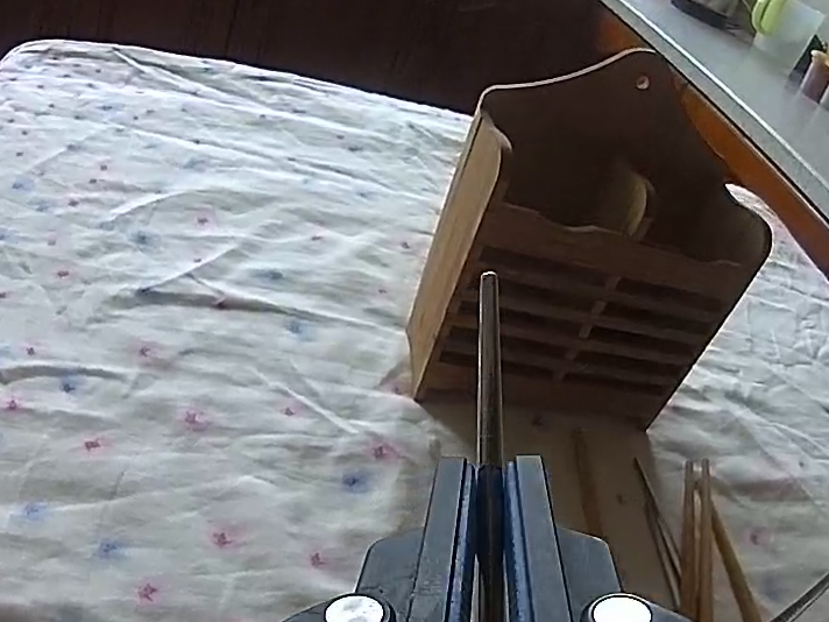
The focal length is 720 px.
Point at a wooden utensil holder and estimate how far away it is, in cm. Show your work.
Position in the image: (609, 320)
Edge pixels: (552, 407), (657, 55)
Apparent span = √((657 − 552)² + (407 − 55)²) = 367 px
True span ≈ 18.9 cm
Distance from the camera = focal length × true span ÷ apparent span = 720 × 18.9 ÷ 367 = 37.1 cm
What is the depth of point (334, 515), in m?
0.29
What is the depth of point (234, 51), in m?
1.37
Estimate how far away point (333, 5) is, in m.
1.34
